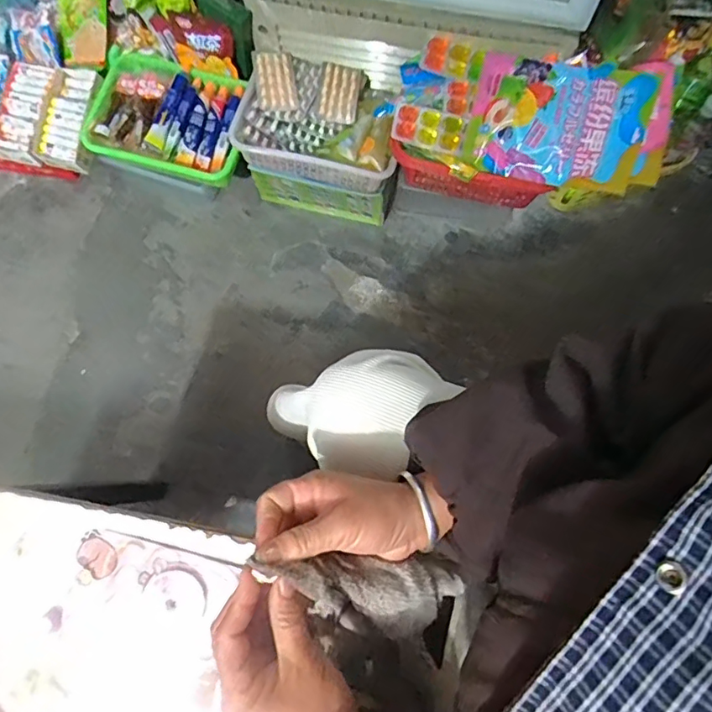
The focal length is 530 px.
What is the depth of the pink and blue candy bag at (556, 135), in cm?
77.2
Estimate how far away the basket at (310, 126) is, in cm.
89.0
